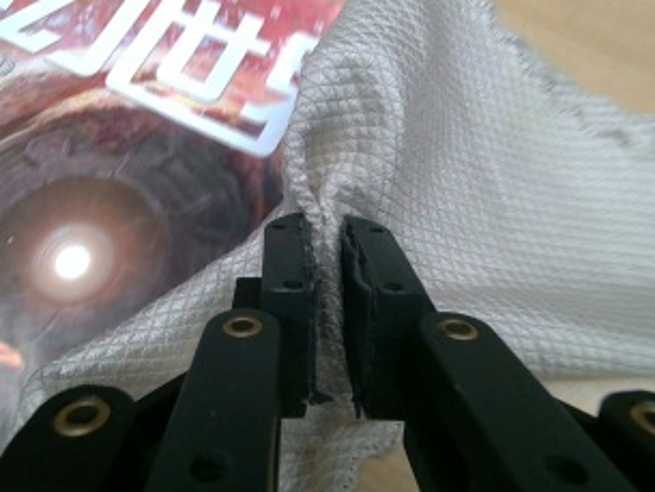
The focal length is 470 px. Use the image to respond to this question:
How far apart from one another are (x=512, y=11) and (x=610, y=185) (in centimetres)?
8.1

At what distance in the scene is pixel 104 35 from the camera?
13.8cm

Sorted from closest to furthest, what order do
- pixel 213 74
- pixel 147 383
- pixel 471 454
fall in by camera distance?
pixel 471 454 < pixel 147 383 < pixel 213 74

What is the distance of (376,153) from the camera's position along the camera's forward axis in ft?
0.31

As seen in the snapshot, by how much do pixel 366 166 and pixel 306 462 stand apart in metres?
0.06

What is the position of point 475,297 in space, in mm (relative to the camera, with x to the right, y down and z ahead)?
(30, 10, 98)

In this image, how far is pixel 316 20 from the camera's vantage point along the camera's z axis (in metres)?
0.14

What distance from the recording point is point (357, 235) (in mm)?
86

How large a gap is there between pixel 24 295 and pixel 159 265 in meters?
0.04

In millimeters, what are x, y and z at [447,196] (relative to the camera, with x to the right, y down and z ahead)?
(25, -11, 102)

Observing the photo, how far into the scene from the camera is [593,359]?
0.310 feet

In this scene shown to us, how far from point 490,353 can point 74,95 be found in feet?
0.43

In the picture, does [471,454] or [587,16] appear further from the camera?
[587,16]

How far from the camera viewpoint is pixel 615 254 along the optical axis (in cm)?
10.2

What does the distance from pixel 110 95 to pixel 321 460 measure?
11.4cm

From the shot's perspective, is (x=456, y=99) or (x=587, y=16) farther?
(x=587, y=16)

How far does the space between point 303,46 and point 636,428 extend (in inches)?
4.93

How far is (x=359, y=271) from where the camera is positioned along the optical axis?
3.16 inches

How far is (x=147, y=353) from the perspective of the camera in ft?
0.30

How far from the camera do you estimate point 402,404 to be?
0.07m

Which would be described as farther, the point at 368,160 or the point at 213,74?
the point at 213,74

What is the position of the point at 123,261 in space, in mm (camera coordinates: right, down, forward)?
(-55, 4, 122)

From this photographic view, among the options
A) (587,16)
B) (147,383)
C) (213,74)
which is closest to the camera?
(147,383)
